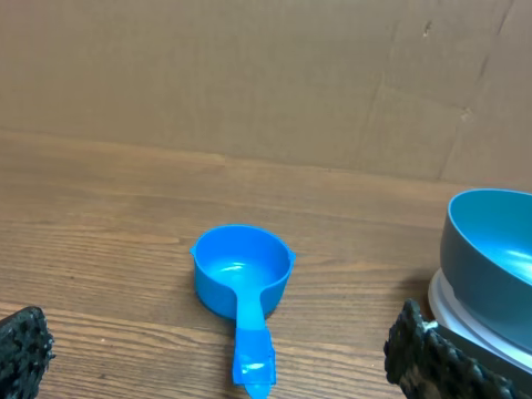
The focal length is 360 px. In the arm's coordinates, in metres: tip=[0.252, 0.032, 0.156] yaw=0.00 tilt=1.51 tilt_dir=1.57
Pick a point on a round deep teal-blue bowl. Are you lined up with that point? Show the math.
Round deep teal-blue bowl: pixel (509, 251)
Going straight down, the gripper lands: below the picture
Gap right in the picture ~ 0.286 m
Gap up in the picture ~ 0.212 m
Picture right, in the arm's axes = (cos(yaw), sin(yaw)) = (cos(0.00), sin(0.00)) = (1.000, 0.000)
Picture up, in the arm's axes = (-sin(yaw), cos(yaw)) = (0.000, 1.000)
Move = gap right * picture right + gap up * picture up = 0.286 * (1.000, 0.000) + 0.212 * (0.000, 1.000) = (0.286, 0.212) m
New position = tip + move = (0.252, 0.032) + (0.286, 0.212) = (0.538, 0.244) m
Length of the move = sqrt(0.286**2 + 0.212**2) = 0.356 m
Lined up (within 0.02 m)? 0.356 >= 0.02, so no
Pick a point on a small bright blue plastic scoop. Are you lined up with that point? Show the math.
Small bright blue plastic scoop: pixel (243, 258)
Going straight down, the gripper lands: below the picture
Gap right in the picture ~ 0.032 m
Gap up in the picture ~ 0.220 m
Picture right, in the arm's axes = (cos(yaw), sin(yaw)) = (cos(0.00), sin(0.00)) = (1.000, 0.000)
Picture up, in the arm's axes = (-sin(yaw), cos(yaw)) = (0.000, 1.000)
Move = gap right * picture right + gap up * picture up = 0.032 * (1.000, 0.000) + 0.220 * (0.000, 1.000) = (0.032, 0.220) m
New position = tip + move = (0.252, 0.032) + (0.032, 0.220) = (0.284, 0.252) m
Length of the move = sqrt(0.032**2 + 0.220**2) = 0.222 m
Lined up (within 0.02 m)? 0.222 >= 0.02, so no
